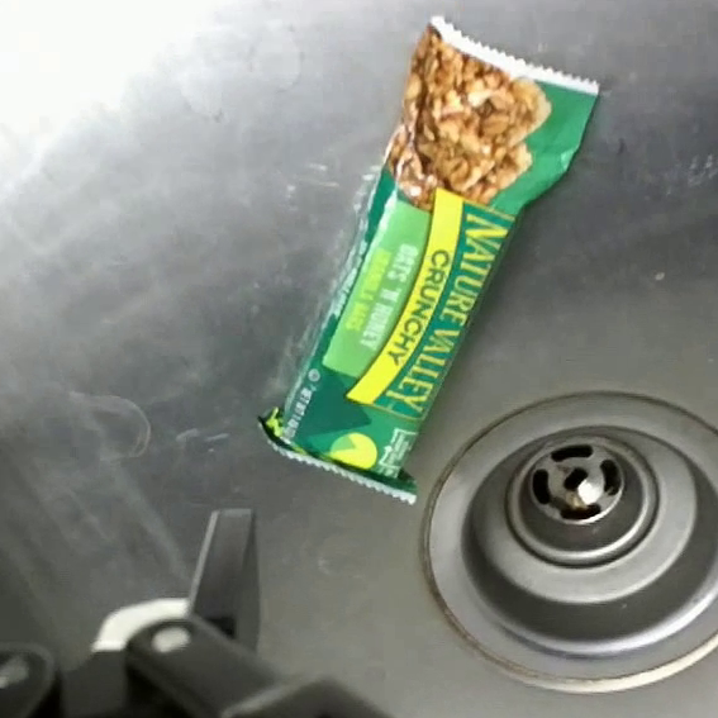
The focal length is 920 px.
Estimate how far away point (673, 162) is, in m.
0.26
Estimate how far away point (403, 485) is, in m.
0.30
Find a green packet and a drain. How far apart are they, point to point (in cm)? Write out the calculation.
Green packet: pixel (494, 109), depth ≈ 25.4 cm
Drain: pixel (590, 524), depth ≈ 34.3 cm
Offset across the image ≈ 13.3 cm
Depth offset = 34.3 − 25.4 = 8.9 cm
Total distance = √(offset across the image² + depth offset²) = √(13.3² + 8.9²) = 16.0 cm
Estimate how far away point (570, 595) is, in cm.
35.0
